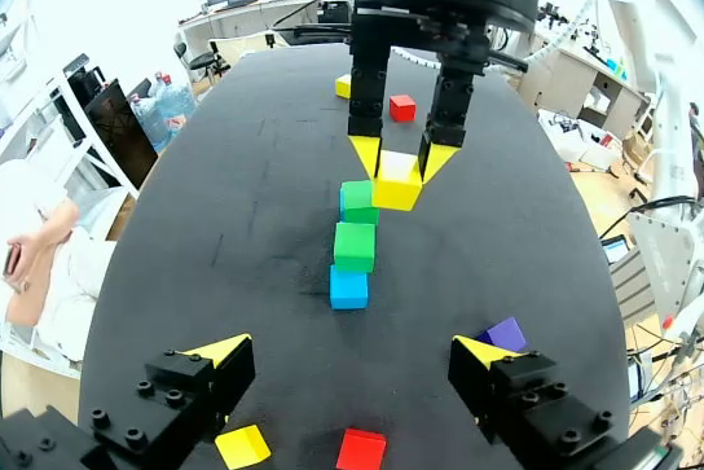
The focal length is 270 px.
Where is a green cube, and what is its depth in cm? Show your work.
Position in the image: (353, 237)
Endpoints: (354, 223), (354, 271)
Apparent span = 271 − 223 = 48 px
Physical span ≈ 3.7 cm
Distance = focal length × physical span ÷ apparent span = 270 × 3.7 ÷ 48 = 20.8 cm
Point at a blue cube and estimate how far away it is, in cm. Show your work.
Position in the image: (347, 285)
Endpoints: (330, 287), (366, 287)
Apparent span = 366 − 330 = 36 px
Physical span ≈ 2.9 cm
Distance = focal length × physical span ÷ apparent span = 270 × 2.9 ÷ 36 = 21.8 cm
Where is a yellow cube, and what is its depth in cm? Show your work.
Position in the image: (396, 192)
Endpoints: (394, 209), (401, 153)
Apparent span = √((401 − 394)² + (209 − 153)²) = 56 px
Physical span ≈ 4.2 cm
Distance = focal length × physical span ÷ apparent span = 270 × 4.2 ÷ 56 = 20.2 cm
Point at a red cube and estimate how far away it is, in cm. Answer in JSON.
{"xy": [361, 448], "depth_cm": 15.2}
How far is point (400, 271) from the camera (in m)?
0.256
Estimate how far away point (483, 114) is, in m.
0.402
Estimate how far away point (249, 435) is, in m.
0.160
